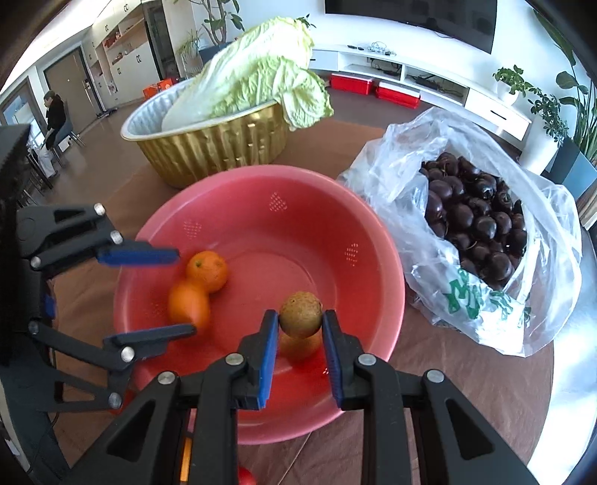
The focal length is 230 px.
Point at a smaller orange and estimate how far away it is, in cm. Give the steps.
Location: (207, 271)
Edges: (199, 283), (219, 254)
Span in pixels = sqrt((219 - 199)^2 + (283 - 254)^2) = 35 px
True span ≈ 2.7 cm
Distance from the camera = focal length * true span / span in pixels = 230 * 2.7 / 35 = 17.7 cm
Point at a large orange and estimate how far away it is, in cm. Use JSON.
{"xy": [188, 304], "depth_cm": 14.6}
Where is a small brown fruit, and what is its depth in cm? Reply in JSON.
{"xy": [300, 315], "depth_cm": 11.6}
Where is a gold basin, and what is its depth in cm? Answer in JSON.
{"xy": [224, 149], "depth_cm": 21.0}
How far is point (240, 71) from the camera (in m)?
0.153
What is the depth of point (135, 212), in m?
0.248
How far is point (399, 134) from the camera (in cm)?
18.1
